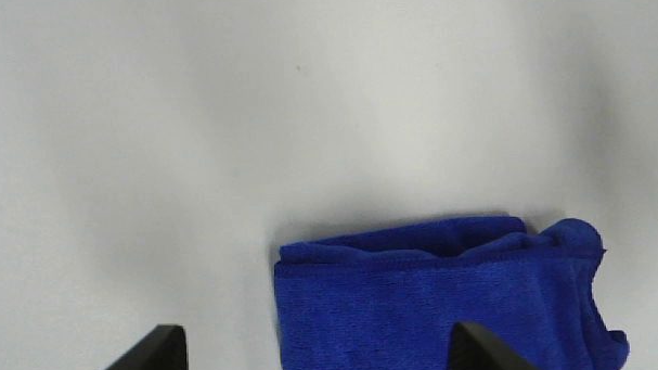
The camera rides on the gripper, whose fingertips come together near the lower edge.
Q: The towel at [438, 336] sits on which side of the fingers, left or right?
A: right
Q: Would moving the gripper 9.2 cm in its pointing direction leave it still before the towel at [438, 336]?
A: yes
